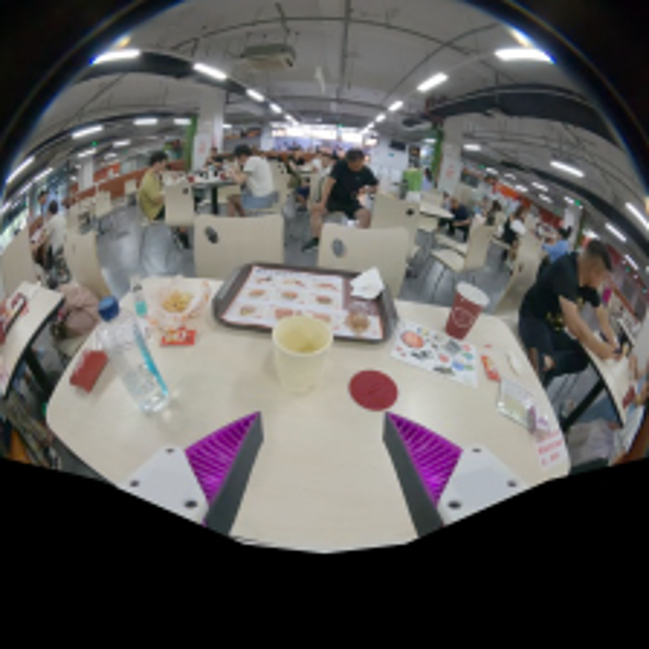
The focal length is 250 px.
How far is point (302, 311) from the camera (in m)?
0.58
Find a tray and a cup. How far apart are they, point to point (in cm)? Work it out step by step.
Tray: at (383, 308), depth ≈ 60.6 cm
Cup: at (299, 343), depth ≈ 43.3 cm
Offset across the image ≈ 19.9 cm
Depth offset = 60.6 - 43.3 = 17.3 cm
Distance = √(offset across the image² + depth offset²) = √(19.9² + 17.3²) = 26.4 cm
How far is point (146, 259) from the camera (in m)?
2.45
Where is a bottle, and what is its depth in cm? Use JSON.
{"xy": [123, 340], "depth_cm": 24.1}
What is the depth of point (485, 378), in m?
0.48
